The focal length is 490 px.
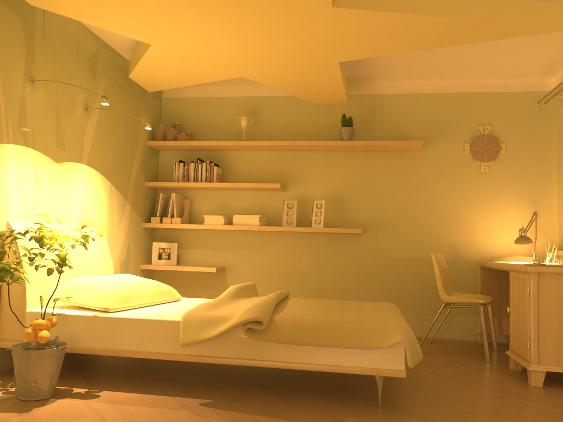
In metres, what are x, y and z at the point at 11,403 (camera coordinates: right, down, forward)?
(-1.30, 0.93, 2.35)

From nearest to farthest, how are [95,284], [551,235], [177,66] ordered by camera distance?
1. [95,284]
2. [177,66]
3. [551,235]

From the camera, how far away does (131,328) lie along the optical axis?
265cm

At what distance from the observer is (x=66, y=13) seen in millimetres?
2935

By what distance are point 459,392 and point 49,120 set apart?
10.1 ft

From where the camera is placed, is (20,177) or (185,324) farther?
(20,177)

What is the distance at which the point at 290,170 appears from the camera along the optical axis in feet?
15.8

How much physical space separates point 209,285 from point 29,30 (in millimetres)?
2735

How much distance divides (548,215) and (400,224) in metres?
1.30

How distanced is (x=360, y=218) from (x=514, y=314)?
1.71 metres

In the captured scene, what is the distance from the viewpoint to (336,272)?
466 centimetres

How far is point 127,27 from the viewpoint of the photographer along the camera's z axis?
3096 mm

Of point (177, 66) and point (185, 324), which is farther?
point (177, 66)

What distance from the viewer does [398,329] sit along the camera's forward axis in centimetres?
239

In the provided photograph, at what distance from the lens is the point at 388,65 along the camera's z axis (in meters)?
4.26

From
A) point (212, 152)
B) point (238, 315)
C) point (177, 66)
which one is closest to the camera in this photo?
point (238, 315)

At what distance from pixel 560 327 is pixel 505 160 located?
76.7 inches

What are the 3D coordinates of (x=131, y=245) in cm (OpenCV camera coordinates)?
(-138, 32, 448)

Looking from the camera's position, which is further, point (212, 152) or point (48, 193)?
point (212, 152)

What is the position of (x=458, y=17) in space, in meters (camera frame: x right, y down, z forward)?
(1.03, -1.13, 2.84)

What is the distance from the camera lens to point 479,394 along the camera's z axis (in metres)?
2.76

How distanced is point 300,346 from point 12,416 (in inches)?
53.4

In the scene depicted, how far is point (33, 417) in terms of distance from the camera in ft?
7.14
